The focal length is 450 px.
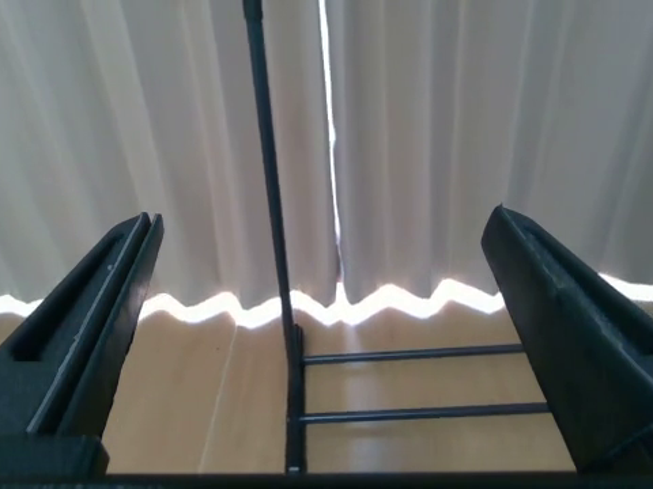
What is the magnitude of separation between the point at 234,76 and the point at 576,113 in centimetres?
70.3

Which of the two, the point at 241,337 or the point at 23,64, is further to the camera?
the point at 241,337

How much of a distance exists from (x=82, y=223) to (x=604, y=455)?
3.942ft

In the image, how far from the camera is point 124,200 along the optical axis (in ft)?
3.477

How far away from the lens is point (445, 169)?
3.307ft

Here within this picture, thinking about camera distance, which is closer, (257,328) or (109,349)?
(109,349)

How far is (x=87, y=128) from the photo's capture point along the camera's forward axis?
957 mm

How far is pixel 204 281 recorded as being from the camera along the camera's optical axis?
1195 millimetres

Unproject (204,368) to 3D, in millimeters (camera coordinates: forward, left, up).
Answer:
(1030, 291, -295)

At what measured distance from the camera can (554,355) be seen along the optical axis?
7.01 inches

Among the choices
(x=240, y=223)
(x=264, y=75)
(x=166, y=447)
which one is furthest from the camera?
(x=240, y=223)

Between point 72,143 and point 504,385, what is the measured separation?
1.105 m

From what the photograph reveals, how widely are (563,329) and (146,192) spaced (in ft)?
3.401

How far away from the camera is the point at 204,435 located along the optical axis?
0.887m

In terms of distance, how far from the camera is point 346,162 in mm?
987

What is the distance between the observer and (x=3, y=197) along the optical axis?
3.473 feet

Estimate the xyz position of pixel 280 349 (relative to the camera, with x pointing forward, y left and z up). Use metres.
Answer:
(1.079, 0.115, -0.256)

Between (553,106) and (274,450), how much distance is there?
888 mm

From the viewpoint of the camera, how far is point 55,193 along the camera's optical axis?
3.444 ft

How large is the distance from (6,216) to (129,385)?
563 mm

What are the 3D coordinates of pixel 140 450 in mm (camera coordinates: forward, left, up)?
(856, 374, -414)

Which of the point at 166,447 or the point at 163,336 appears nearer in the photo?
the point at 166,447

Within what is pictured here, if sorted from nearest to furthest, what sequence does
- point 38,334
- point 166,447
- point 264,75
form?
1. point 38,334
2. point 264,75
3. point 166,447
